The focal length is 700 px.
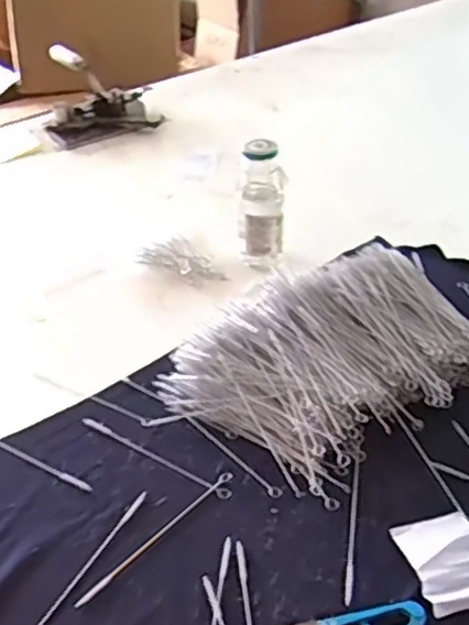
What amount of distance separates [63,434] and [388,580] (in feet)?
1.061

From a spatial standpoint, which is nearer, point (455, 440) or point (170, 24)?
point (455, 440)

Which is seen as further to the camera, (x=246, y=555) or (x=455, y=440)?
(x=455, y=440)

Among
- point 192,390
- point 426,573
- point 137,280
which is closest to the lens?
point 426,573

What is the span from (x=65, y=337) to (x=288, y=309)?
0.254 meters

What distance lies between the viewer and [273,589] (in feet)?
1.868

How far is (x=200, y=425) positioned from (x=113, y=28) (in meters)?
1.601

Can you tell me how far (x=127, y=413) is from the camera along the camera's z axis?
0.710 m

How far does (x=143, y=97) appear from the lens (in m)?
1.237

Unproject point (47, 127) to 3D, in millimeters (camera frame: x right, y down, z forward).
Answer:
(-320, -318, 1181)

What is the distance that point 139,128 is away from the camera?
3.909ft

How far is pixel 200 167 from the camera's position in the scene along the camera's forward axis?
112.6cm

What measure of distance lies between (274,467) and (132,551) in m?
0.145

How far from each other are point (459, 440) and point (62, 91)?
5.106ft

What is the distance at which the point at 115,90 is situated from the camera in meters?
1.210

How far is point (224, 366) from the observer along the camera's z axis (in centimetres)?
71.3

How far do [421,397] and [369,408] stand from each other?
65 mm

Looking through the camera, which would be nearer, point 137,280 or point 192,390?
point 192,390

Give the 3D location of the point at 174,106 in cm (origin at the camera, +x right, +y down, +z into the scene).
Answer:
(-10.9, -37.4, 125.3)

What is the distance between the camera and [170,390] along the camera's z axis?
0.726 metres

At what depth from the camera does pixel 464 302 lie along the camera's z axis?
81.5 cm

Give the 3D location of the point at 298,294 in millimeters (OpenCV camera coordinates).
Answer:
(69, -20, 759)

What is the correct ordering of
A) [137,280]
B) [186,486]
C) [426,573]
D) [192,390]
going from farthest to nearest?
[137,280] > [192,390] > [186,486] > [426,573]
